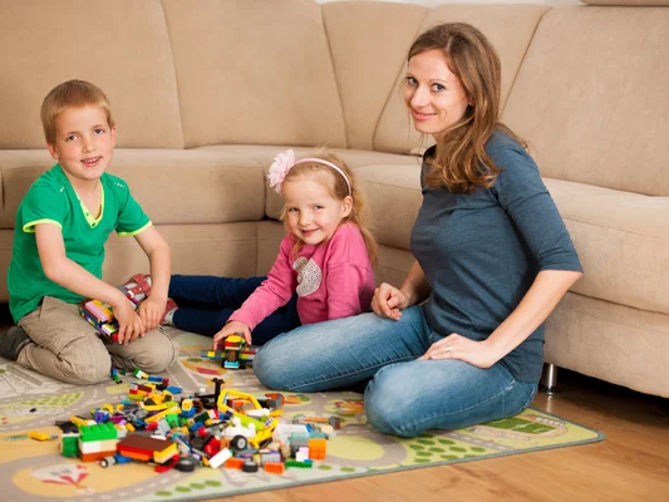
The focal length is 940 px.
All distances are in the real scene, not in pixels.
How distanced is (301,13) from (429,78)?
73.0 inches

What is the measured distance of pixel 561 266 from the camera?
1815 mm

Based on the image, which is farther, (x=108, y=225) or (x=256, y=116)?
(x=256, y=116)

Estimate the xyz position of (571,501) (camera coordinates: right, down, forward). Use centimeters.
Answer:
(40, 43, 160)

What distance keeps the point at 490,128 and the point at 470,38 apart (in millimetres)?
189

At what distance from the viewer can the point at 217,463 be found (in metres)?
1.63

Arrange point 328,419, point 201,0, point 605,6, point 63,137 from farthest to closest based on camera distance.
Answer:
1. point 201,0
2. point 605,6
3. point 63,137
4. point 328,419

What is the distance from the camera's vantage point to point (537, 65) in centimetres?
295

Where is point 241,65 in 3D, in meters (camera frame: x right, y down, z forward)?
(-0.35, -0.69, 3.48)

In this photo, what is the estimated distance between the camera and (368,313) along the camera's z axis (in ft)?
7.10

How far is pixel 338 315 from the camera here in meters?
2.22

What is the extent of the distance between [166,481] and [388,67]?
232 cm

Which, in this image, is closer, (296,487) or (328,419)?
(296,487)

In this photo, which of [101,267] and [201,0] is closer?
[101,267]

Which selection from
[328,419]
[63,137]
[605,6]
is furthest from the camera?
[605,6]

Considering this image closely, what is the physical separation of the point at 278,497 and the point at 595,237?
896mm

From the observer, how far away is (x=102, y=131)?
7.56 feet

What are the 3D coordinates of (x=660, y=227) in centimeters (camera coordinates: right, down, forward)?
(66, -5, 190)

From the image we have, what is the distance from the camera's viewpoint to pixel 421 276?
7.30ft

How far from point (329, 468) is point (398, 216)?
0.98 meters

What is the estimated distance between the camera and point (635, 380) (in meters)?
1.98

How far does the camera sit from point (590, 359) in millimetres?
2057

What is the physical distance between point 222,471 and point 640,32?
1827 millimetres
